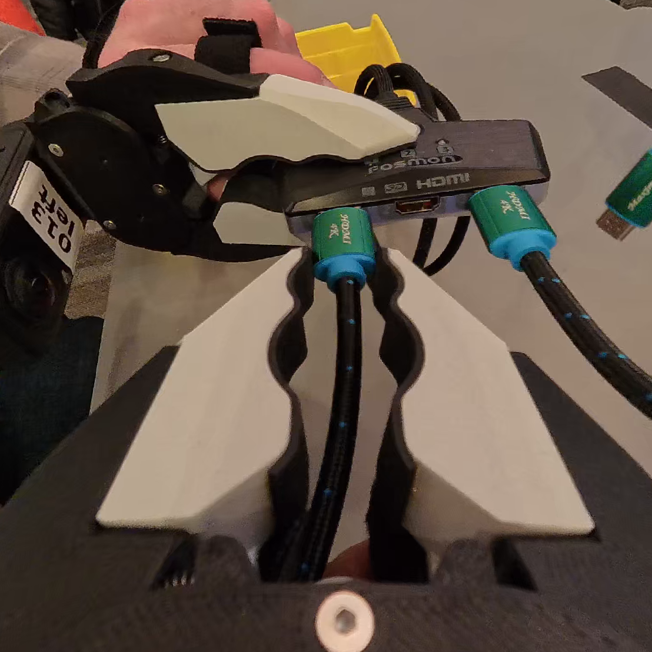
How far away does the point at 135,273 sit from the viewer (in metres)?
0.48

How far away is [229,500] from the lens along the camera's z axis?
6.8 cm

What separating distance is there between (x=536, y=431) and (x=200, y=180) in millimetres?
181

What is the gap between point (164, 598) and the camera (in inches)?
2.14

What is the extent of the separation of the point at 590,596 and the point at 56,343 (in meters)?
0.49

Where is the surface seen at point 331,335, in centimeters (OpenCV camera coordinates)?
(0.5, 0.6, 38.4)

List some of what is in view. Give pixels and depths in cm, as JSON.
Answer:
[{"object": "switch", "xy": [469, 150], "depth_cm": 15.3}, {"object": "green plug", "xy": [341, 232], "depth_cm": 14.2}, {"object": "yellow bin", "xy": [346, 52], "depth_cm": 53.0}]

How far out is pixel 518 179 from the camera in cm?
14.5

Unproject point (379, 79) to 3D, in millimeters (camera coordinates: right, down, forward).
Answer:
(23, -103, 190)

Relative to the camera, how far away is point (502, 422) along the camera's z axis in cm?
7.8

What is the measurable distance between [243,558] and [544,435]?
0.05m

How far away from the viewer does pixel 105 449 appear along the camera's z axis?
0.07m

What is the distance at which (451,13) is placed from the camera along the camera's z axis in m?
0.74

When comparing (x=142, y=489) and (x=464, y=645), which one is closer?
(x=464, y=645)

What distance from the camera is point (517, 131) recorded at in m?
0.15

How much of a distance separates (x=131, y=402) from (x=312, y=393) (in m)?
0.28
